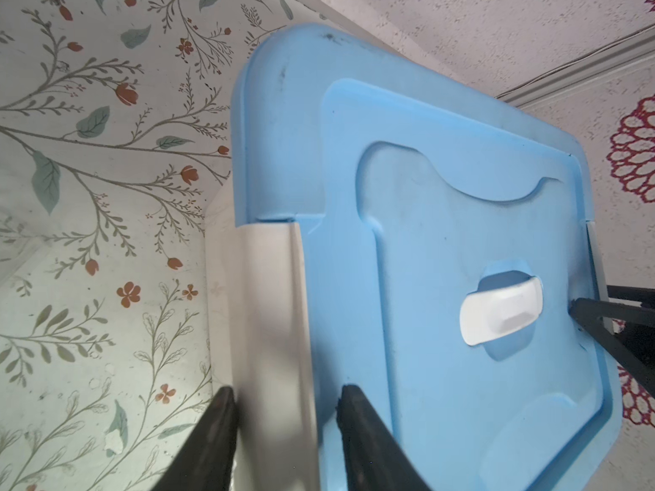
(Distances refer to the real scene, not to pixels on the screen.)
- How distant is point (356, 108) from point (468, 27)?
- 20 inches
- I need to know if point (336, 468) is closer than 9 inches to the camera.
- yep
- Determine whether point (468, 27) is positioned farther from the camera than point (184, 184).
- yep
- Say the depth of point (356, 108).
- 5 inches
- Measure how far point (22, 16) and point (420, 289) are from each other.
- 12 inches
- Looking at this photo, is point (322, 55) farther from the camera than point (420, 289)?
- nope
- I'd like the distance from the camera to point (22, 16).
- 7 inches
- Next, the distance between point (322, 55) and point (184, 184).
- 7 inches
